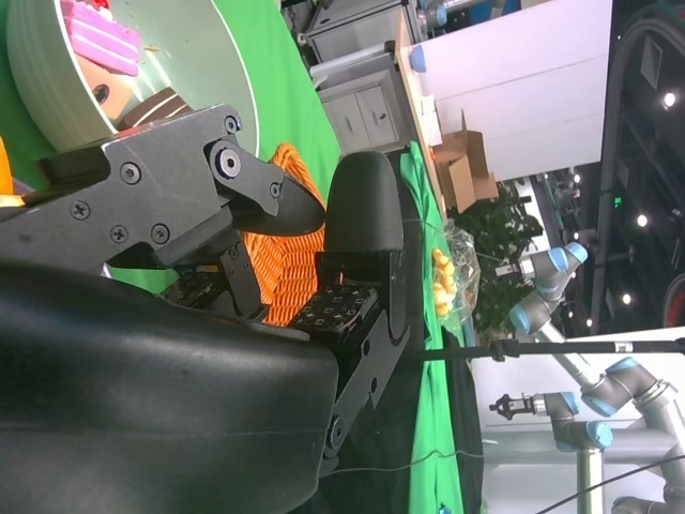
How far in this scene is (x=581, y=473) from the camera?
1.188 metres

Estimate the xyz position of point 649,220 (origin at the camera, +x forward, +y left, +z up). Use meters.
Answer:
(4.554, -3.333, 0.396)

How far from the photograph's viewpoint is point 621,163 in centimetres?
457.5

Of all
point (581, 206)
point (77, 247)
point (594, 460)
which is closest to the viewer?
point (77, 247)

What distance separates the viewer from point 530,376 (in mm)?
1621

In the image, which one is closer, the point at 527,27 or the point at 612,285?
the point at 527,27

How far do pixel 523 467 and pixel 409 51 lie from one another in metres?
2.032

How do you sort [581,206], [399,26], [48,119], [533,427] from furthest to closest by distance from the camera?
[581,206], [399,26], [533,427], [48,119]

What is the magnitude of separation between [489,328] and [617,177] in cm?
226.3

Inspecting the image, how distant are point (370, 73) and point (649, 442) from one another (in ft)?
6.777

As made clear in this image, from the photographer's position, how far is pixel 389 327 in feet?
0.468

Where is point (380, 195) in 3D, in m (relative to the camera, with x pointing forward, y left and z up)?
(0.151, -0.012, 0.022)

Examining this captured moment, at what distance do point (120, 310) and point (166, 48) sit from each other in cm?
38.6

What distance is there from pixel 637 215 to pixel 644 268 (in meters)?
0.644

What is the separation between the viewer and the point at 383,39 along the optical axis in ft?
7.876

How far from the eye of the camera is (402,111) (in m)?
2.345

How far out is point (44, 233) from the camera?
76 millimetres

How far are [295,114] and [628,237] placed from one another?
5522 mm

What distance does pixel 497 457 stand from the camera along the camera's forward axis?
1.520m

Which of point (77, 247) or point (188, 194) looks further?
point (188, 194)

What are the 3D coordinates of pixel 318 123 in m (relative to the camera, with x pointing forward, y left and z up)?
(0.827, 0.058, 0.262)

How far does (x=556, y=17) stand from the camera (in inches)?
85.14

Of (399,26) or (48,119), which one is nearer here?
(48,119)
